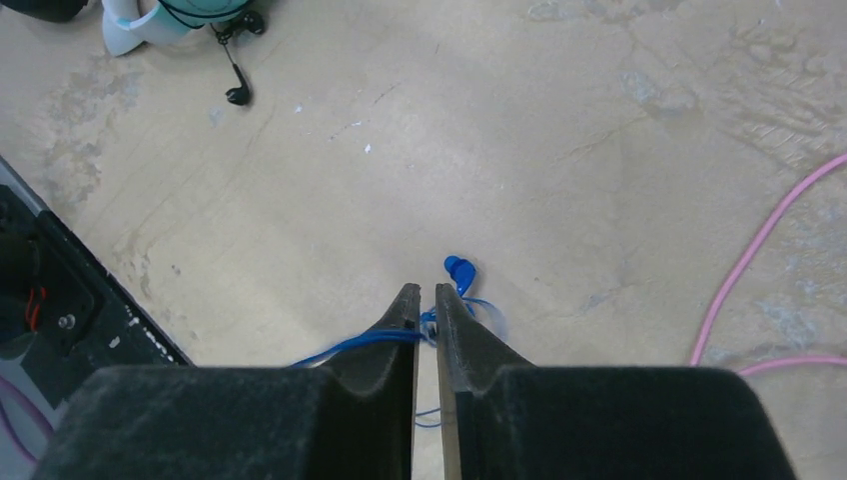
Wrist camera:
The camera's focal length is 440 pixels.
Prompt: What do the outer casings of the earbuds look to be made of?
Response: Plastic, by the look of it

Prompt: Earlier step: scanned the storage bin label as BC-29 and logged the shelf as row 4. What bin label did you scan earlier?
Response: BC-29

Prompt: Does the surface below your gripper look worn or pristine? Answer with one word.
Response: Worn

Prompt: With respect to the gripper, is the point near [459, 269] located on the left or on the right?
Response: right

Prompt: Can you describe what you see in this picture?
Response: My two dark gripper fingers are around a thin blue cord with an earbud on it, above a worn pale surface, with a pink cable to the right and a black earbud near a light blue object at the top left.

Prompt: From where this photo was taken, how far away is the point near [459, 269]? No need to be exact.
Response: approx. 28 centimetres

